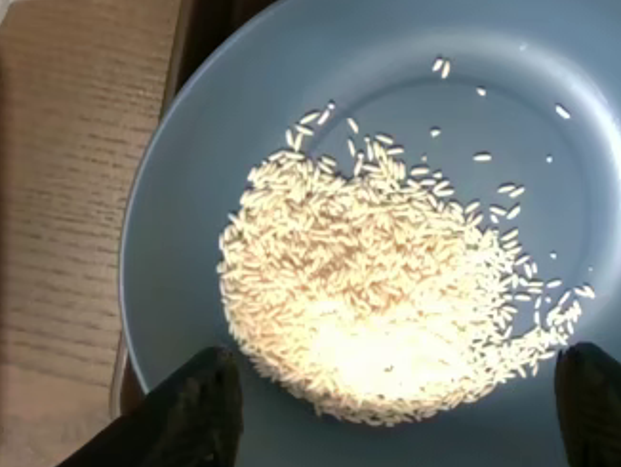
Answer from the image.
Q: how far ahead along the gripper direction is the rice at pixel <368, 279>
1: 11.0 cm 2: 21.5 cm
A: 1: 11.0 cm
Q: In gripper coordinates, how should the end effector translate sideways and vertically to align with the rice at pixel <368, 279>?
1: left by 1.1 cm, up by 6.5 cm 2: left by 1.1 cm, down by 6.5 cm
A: 2: left by 1.1 cm, down by 6.5 cm
